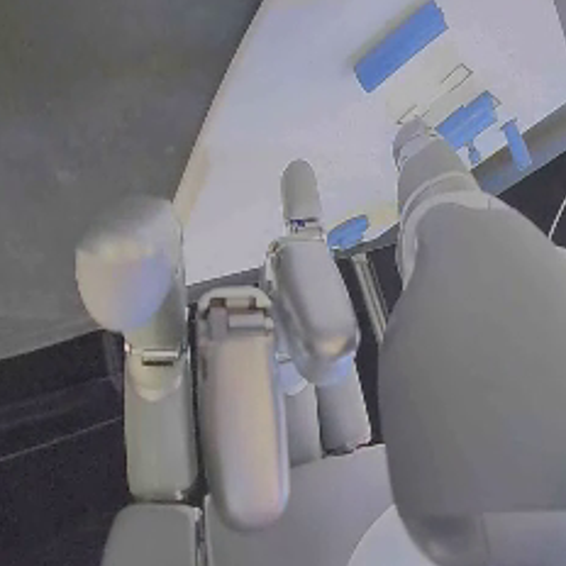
How far is the spot at pixel (x=450, y=32) from the spot at pixel (x=228, y=69) in mm? Answer: 122 mm.
How far is the spot at pixel (x=254, y=67) from the spot at pixel (x=135, y=1) in mm? Answer: 61 mm.
How far is the spot at pixel (x=359, y=208) from the spot at pixel (x=372, y=230) in mm? Answer: 135 mm.
